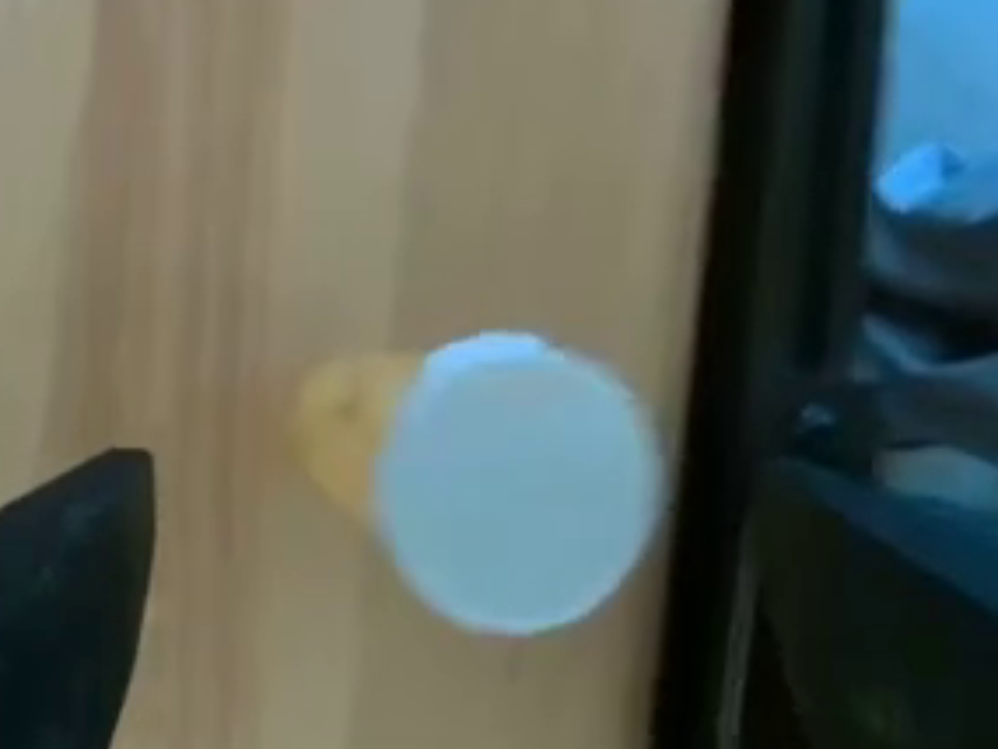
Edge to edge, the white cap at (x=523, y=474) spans one inch.
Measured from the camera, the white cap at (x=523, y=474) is four inches away.
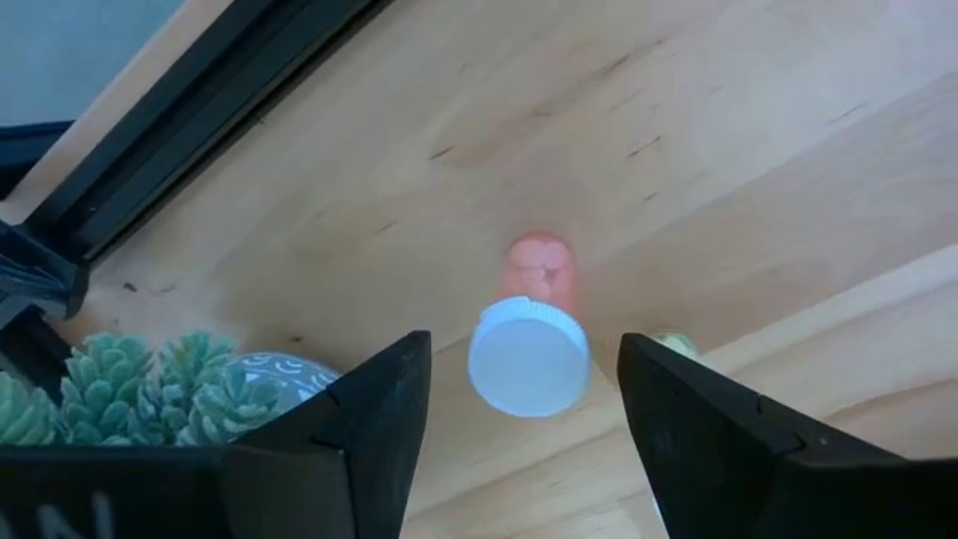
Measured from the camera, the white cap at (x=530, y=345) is four inches away.
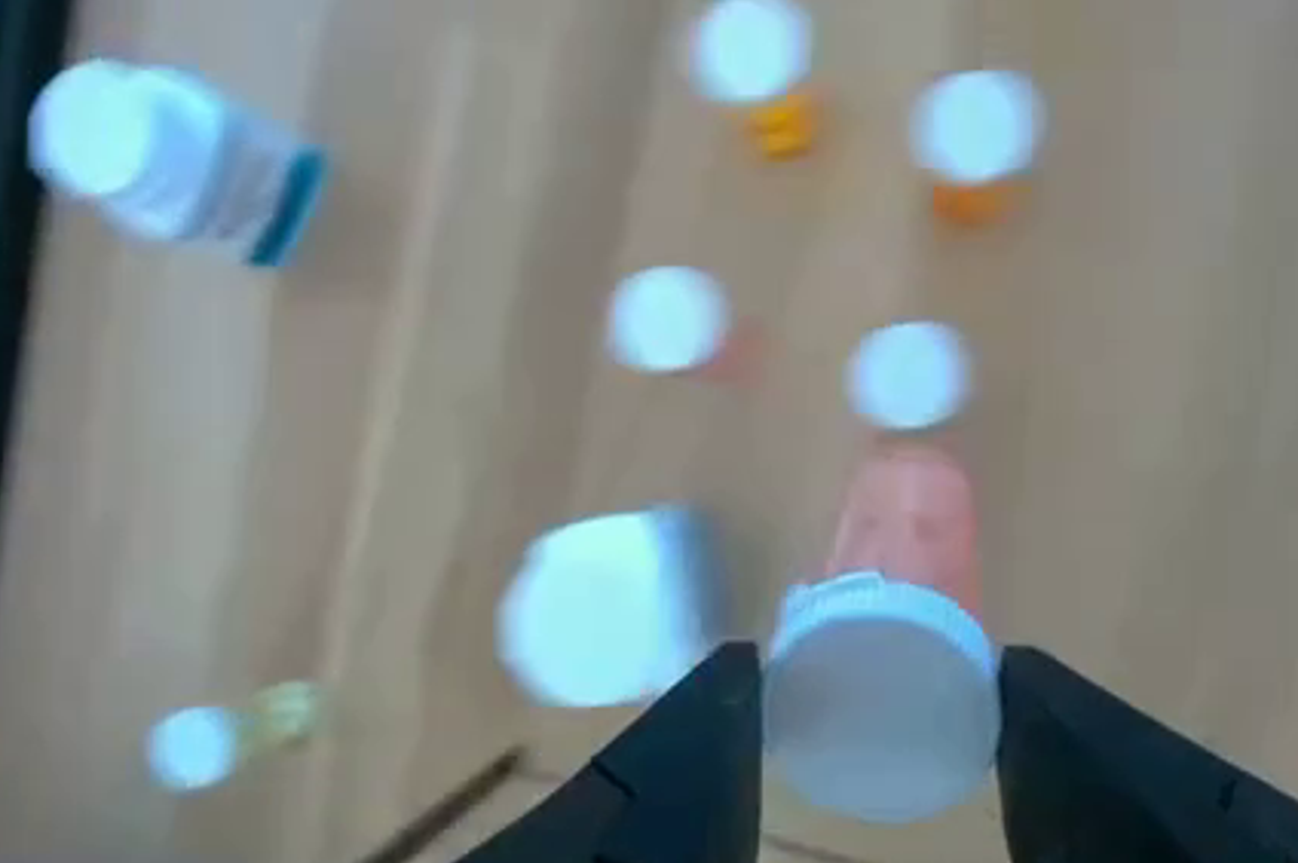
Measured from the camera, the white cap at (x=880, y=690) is four inches away.
